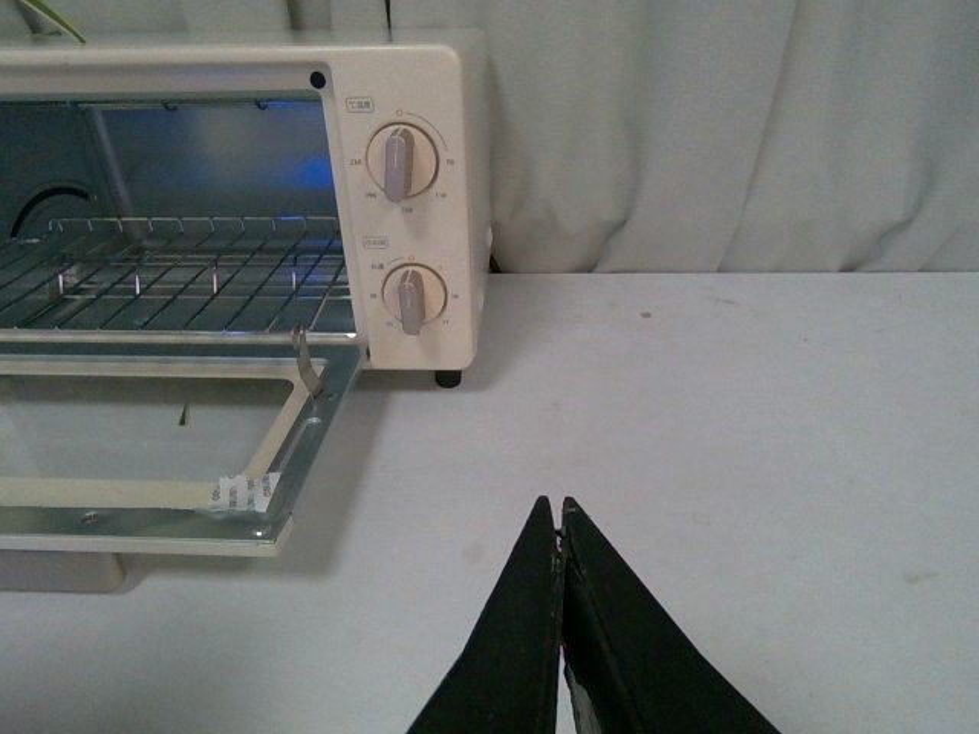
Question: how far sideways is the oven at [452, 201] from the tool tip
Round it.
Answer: 3 centimetres left, more or less.

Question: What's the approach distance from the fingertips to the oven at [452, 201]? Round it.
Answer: 24 centimetres.

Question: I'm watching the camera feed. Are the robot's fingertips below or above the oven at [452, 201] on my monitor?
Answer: In the shot, the robot's fingertips are below the oven at [452, 201].

